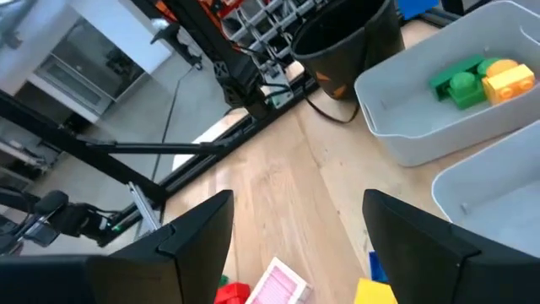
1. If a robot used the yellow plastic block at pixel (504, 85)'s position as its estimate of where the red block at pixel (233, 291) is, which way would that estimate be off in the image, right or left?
right
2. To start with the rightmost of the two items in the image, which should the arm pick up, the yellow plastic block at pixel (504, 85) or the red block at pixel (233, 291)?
the yellow plastic block
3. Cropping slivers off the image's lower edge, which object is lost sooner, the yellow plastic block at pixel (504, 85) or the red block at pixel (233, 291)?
the red block
